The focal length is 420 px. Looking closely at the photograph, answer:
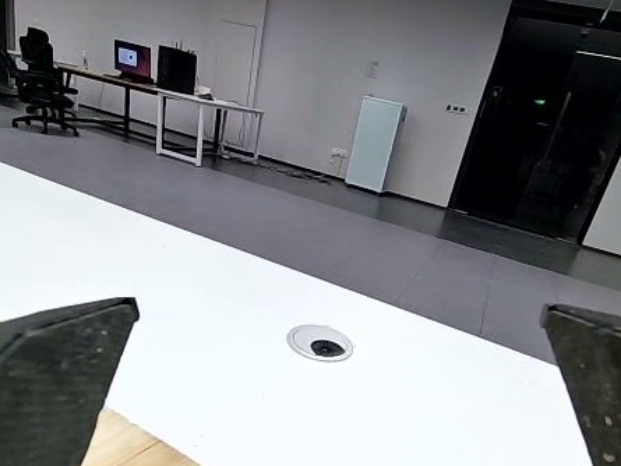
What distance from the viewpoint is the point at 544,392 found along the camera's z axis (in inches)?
13.79

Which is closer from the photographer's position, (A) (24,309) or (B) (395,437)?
(B) (395,437)

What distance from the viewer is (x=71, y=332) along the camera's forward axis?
76 millimetres

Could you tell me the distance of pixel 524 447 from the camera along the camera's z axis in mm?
274

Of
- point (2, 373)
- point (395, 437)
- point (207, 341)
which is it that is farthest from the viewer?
point (207, 341)

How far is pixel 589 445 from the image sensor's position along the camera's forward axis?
72mm

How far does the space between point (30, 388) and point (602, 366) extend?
0.307 feet

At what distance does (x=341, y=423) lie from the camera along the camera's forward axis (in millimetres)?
270

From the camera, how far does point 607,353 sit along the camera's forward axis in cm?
6.8

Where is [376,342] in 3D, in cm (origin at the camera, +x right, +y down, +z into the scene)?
(6.1, 10.3, 38.4)

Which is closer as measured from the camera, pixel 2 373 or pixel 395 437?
pixel 2 373

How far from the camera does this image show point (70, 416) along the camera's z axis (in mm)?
74

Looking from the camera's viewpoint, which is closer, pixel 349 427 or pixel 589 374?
pixel 589 374

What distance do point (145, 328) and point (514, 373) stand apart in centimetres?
33.0

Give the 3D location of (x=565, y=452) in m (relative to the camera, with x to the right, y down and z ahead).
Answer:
(0.183, 0.157, 0.275)

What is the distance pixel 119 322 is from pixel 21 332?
2.7cm

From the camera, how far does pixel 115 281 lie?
0.42 m

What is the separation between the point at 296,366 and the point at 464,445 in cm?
13.5

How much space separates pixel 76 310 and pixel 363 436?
0.749ft

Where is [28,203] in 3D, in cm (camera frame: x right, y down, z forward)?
(-36.2, -3.6, 58.4)

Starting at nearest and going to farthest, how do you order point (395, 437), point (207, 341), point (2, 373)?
point (2, 373) → point (395, 437) → point (207, 341)

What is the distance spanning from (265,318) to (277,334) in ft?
0.09

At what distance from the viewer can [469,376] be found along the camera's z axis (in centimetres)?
35.6
